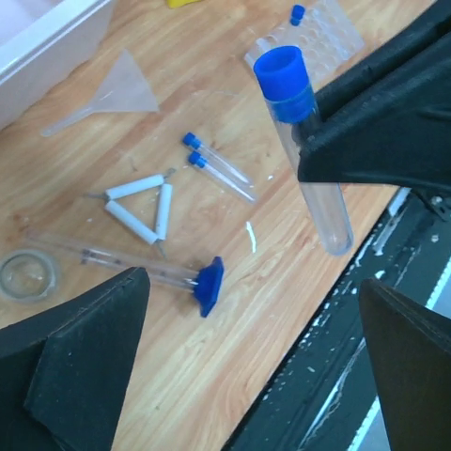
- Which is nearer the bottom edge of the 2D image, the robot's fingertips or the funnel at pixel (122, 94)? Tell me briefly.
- The robot's fingertips are closer to the bottom edge than the funnel at pixel (122, 94).
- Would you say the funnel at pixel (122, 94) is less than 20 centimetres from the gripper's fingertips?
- no
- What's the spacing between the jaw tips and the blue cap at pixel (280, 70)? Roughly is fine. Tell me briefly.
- approx 8 centimetres
